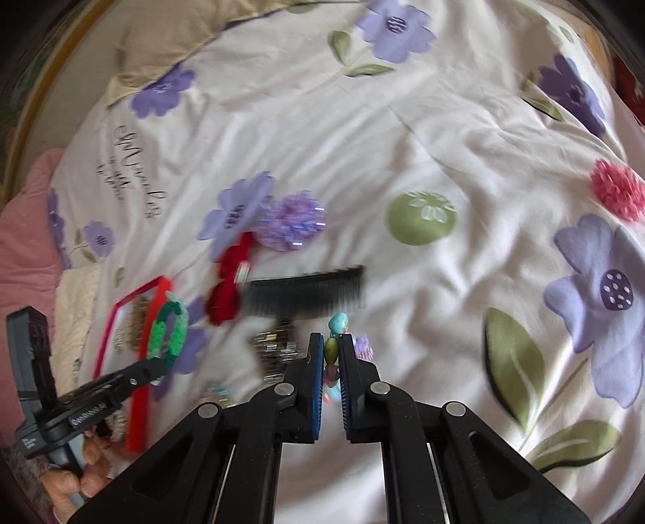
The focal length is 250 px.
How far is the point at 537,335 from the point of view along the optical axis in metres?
0.123

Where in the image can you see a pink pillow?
(24, 226)

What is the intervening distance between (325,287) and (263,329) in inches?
3.09

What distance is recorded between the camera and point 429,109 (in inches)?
12.44

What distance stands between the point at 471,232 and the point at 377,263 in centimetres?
9.1

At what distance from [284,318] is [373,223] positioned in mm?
127

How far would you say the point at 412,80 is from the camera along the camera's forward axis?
13.32 inches

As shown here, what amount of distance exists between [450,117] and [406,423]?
0.412 meters

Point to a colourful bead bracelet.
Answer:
(336,323)

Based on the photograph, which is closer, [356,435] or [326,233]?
[356,435]

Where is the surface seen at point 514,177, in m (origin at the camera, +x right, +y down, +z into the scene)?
(0.207, -0.110, 0.201)

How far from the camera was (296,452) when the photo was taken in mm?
143

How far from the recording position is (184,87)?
1.112ft

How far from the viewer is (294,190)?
0.330 m

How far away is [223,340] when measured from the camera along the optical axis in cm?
25.0

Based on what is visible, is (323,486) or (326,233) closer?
(323,486)

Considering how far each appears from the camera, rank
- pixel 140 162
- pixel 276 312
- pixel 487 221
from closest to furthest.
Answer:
pixel 487 221 → pixel 276 312 → pixel 140 162

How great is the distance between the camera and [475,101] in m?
0.295

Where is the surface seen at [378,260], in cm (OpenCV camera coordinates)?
(4.5, -1.4, 21.9)
